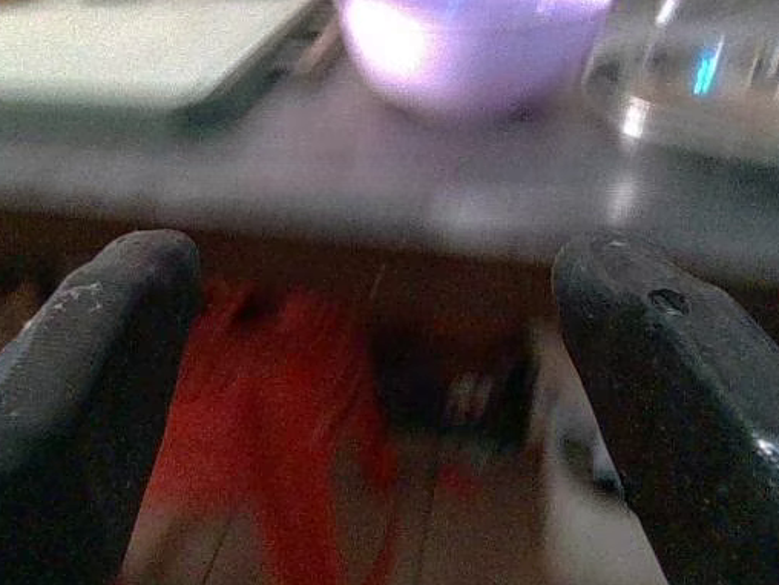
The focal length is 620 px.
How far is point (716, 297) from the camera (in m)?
0.07
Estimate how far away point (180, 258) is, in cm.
9.0
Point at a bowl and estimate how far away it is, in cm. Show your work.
Pixel: (456, 39)
Opposite edges: (349, 53), (604, 19)
Apparent size = √((604 - 349)² + (53 - 19)²) = 257 px
Actual size ≈ 12.5 cm
Depth = focal length · actual size / apparent size = 620 · 12.5 / 257 = 30.2 cm
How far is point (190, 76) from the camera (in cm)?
35.1
